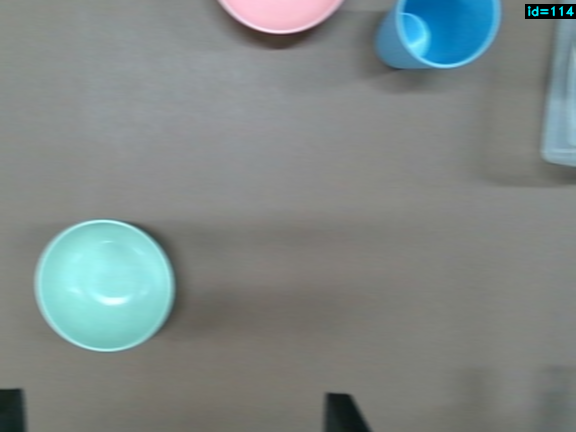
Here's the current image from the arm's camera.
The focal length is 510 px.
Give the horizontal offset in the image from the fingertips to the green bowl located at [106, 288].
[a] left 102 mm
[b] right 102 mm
[a]
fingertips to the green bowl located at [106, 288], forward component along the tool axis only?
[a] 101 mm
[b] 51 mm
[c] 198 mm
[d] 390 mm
[d]
